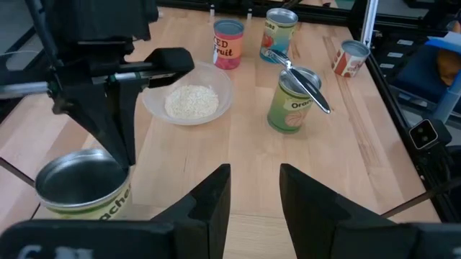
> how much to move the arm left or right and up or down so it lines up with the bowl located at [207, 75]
Left 61 mm and up 3 mm
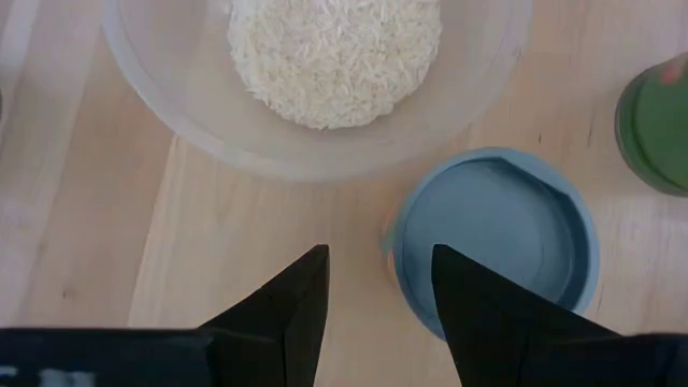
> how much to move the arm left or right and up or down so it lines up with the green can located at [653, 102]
Right 124 mm and up 43 mm
